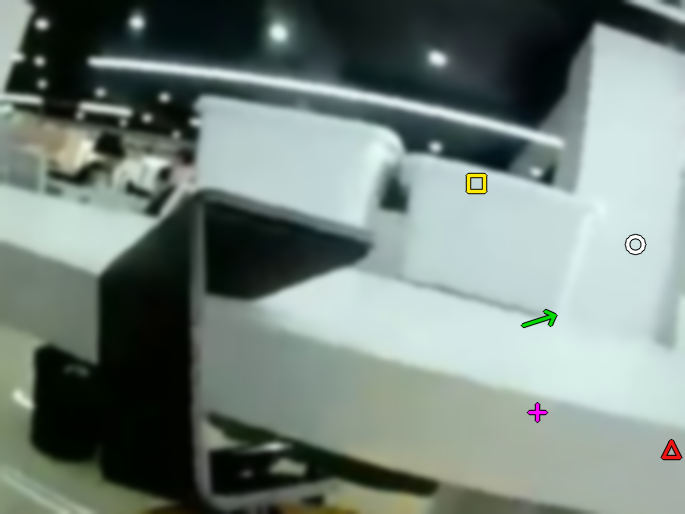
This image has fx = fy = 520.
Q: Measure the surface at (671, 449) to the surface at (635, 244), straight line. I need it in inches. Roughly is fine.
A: About 122 inches apart.
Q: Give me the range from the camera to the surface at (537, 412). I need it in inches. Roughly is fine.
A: The camera is 4 inches from the surface at (537, 412).
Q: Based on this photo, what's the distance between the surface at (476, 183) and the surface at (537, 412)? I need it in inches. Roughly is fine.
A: The distance is about 35 inches.
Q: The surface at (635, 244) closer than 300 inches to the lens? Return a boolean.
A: True
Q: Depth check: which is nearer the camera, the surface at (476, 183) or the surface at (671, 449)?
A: That would be the surface at (671, 449).
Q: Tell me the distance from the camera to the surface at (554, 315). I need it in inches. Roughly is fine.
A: I'd estimate 37 inches.
